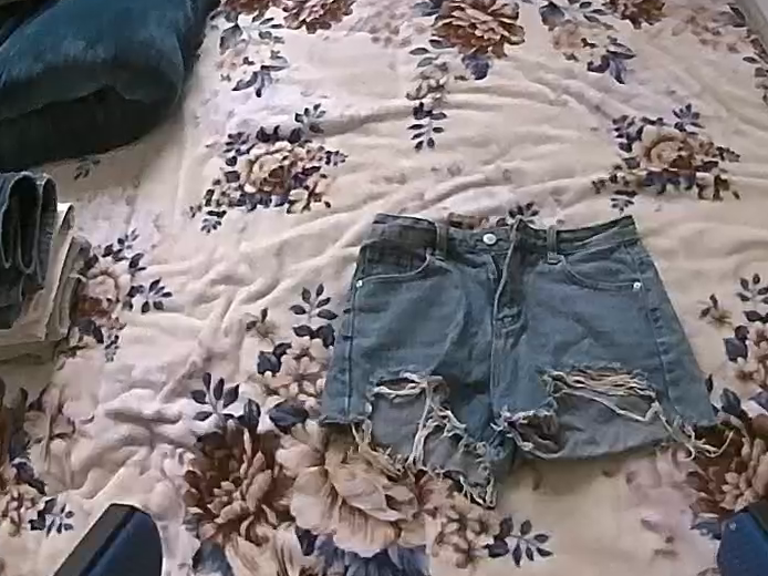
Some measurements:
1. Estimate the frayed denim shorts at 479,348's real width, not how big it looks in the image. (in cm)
43.5
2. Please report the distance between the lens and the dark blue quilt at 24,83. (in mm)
903
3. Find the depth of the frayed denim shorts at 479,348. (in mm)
796
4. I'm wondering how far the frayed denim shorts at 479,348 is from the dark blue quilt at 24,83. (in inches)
32.8
